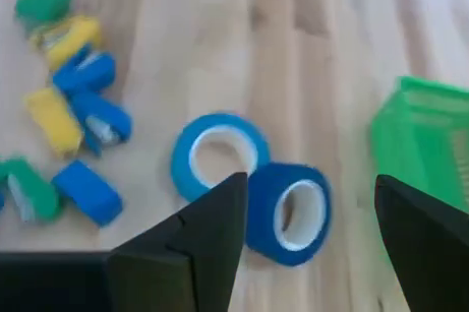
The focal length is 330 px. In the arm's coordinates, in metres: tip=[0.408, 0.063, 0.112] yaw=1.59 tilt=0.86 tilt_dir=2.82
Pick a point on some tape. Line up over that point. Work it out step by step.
Tape: pixel (288, 241)
Where the gripper would land: (226, 236)
Offset right in the picture ≈ 0.036 m
Offset up in the picture ≈ -0.004 m
Picture right, in the arm's axes = (cos(yaw), sin(yaw)) = (cos(1.59), sin(1.59)) = (-0.019, 1.000)
Picture up, in the arm's axes = (-sin(yaw), cos(yaw)) = (-1.000, -0.019)
Move = offset right · picture right + offset up · picture up = 0.036 · (-0.019, 1.000) + (-0.004) · (-1.000, -0.019) = (0.003, 0.036) m
Target = tip + move = (0.408, 0.063) + (0.003, 0.036) = (0.411, 0.099) m
Length of the move = √(0.003² + 0.036²) = 0.036 m
Lined up before the move (within 0.02 m)? 0.036 ≥ 0.02, so no
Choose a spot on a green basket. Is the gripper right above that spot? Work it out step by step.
Green basket: pixel (442, 140)
Where the gripper would land: (226, 236)
Offset right in the picture ≈ 0.204 m
Offset up in the picture ≈ 0.100 m
Picture right, in the arm's axes = (cos(yaw), sin(yaw)) = (cos(1.59), sin(1.59)) = (-0.019, 1.000)
Picture up, in the arm's axes = (-sin(yaw), cos(yaw)) = (-1.000, -0.019)
Move = offset right · picture right + offset up · picture up = 0.204 · (-0.019, 1.000) + 0.100 · (-1.000, -0.019) = (-0.104, 0.202) m
Target = tip + move = (0.408, 0.063) + (-0.104, 0.202) = (0.304, 0.265) m
Length of the move = √((-0.104)² + 0.202²) = 0.227 m
Lined up (within 0.02 m)? 0.227 ≥ 0.02, so no
